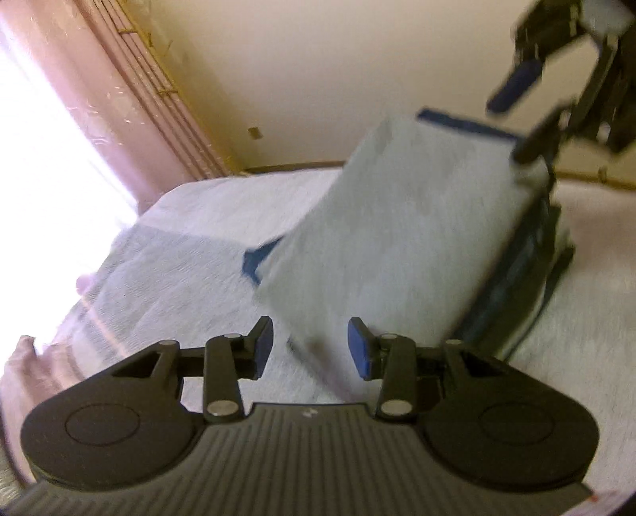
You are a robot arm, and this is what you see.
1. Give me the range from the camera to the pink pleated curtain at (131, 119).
124 cm
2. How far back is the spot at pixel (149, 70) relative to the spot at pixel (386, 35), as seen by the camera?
38 cm
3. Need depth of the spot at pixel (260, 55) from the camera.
118 cm
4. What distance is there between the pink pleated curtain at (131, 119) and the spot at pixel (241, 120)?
68 cm
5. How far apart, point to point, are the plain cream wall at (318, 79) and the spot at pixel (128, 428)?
146 cm
